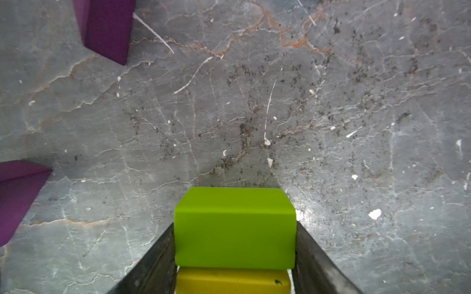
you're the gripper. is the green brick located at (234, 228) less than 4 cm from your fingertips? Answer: Yes
